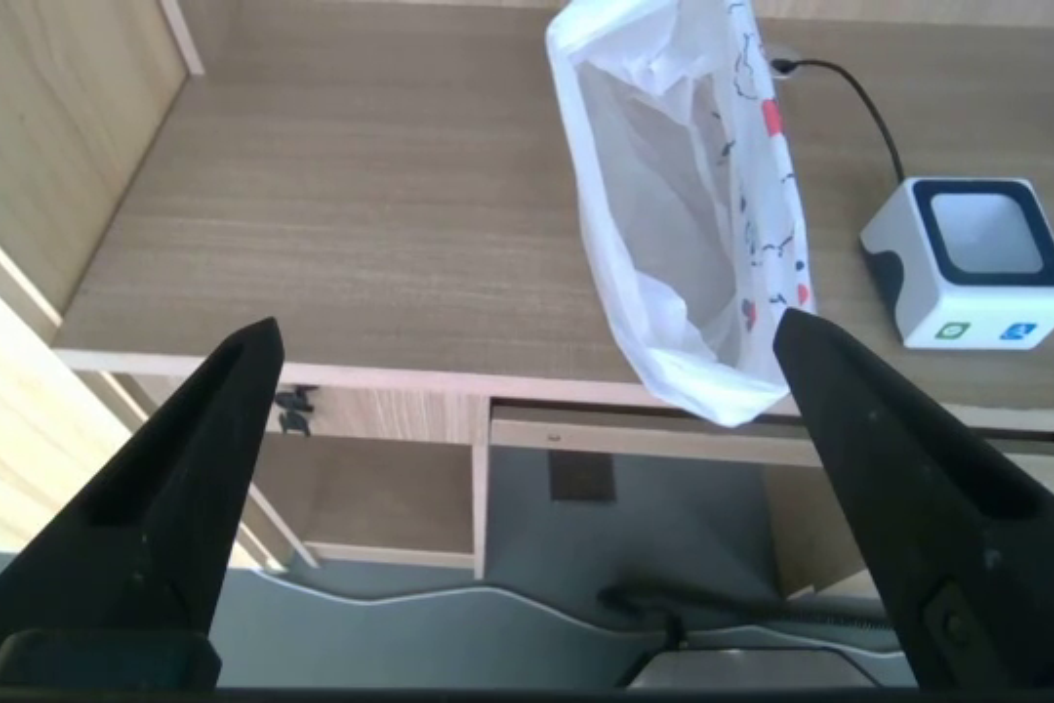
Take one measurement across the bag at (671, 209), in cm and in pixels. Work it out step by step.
Physical span: about 13.0 cm
Endpoints: (582, 226), (795, 186)
Apparent span = sqrt((795 - 582)^2 + (226 - 186)^2) = 217 px
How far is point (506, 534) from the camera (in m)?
1.113
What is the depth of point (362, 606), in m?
1.049
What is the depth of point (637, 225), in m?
0.505
